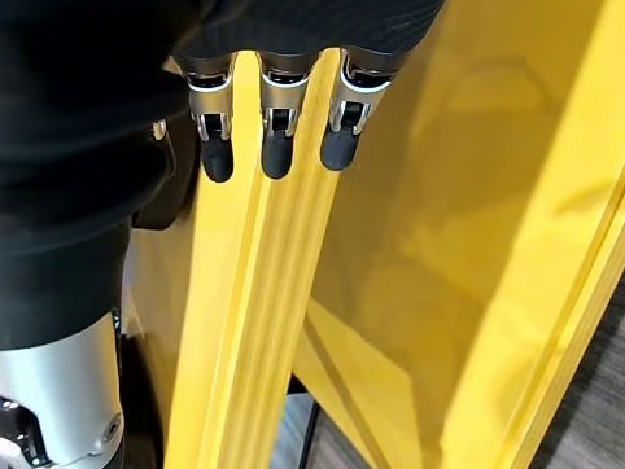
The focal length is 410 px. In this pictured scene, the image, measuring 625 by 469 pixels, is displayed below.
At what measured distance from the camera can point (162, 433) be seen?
14.58 inches

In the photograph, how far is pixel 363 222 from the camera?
26.02 inches

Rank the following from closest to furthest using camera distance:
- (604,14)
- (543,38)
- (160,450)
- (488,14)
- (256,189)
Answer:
(256,189) < (160,450) < (604,14) < (543,38) < (488,14)

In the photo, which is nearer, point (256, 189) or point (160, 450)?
point (256, 189)

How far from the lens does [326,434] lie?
98.6 cm

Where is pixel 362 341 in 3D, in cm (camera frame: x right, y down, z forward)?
(7.7, 17.0, 66.0)

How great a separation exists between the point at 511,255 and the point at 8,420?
484 mm

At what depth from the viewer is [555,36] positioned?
44.5 cm

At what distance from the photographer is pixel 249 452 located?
26.8 centimetres

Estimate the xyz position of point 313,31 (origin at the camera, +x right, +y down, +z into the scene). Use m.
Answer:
(0.000, -0.038, 0.078)

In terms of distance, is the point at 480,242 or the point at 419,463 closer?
the point at 480,242

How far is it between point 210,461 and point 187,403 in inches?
2.08

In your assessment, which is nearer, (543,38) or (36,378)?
(36,378)

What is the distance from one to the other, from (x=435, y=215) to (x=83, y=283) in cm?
52.8

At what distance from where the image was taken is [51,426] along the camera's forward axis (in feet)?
0.252

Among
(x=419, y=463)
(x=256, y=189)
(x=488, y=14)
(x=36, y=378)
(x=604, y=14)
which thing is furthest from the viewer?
(x=419, y=463)

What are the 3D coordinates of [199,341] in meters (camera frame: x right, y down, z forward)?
(-0.083, 0.079, 0.290)

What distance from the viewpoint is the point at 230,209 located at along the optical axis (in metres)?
0.246

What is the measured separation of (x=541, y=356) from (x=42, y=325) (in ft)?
1.596

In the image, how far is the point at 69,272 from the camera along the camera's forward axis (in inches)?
2.36

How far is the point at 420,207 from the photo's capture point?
0.573 meters

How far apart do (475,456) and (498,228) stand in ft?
0.878

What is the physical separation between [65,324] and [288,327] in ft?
0.626
